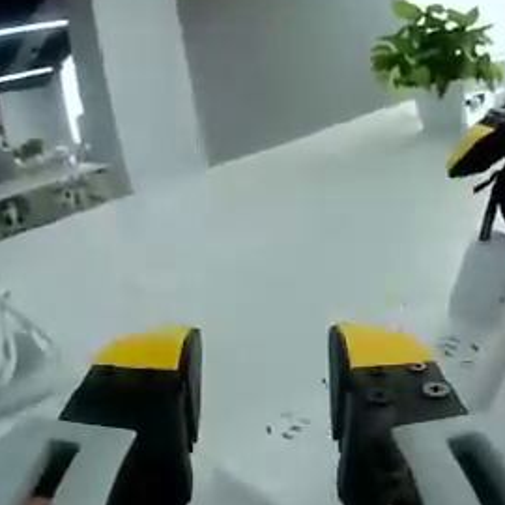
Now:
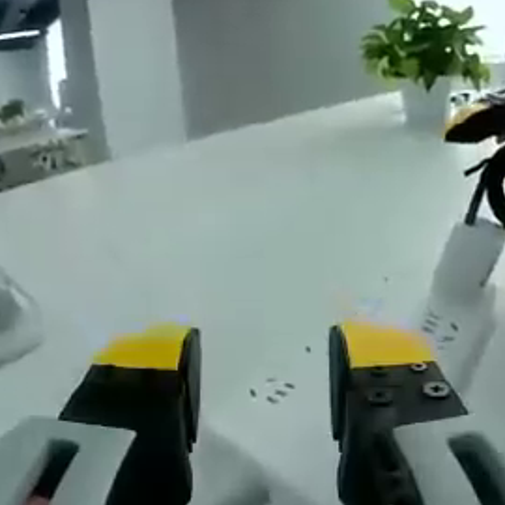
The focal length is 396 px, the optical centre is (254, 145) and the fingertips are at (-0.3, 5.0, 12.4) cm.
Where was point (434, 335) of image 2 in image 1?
[454, 359]
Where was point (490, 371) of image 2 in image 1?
out of view
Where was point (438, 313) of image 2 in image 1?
[458, 336]
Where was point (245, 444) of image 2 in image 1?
[261, 480]
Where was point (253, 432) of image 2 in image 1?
[269, 469]
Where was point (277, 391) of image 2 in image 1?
[292, 427]
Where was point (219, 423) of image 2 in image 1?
[235, 461]
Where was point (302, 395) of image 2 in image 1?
[314, 429]
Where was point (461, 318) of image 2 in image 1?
[481, 339]
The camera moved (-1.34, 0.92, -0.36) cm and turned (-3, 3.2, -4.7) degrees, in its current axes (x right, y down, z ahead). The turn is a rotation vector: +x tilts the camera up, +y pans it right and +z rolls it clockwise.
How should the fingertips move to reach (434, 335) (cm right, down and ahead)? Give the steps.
Match in image 1: (454, 359)
Lens distortion: too large to triangulate
Estimated depth ≈ 19.4 cm
Right of the camera ≈ 10.5 cm
Down from the camera ≈ 11.1 cm
From the fingertips = (right, down, depth) - fingertips = (10.5, 11.1, 19.4) - (-0.3, 5.0, 12.4) = (10.8, 6.1, 7.0) cm
Would the fingertips close on that exact spot? no
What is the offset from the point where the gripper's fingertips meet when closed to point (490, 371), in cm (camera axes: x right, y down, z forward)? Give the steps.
Match in image 1: out of view, so can't triangulate
Estimated depth ≈ 17.4 cm
Right of the camera ≈ 14.0 cm
Down from the camera ≈ 13.3 cm
From the fingertips = (right, down, depth) - fingertips = (14.0, 13.3, 17.4) - (-0.3, 5.0, 12.4) = (14.3, 8.3, 5.0) cm
Would the fingertips close on that exact spot? no
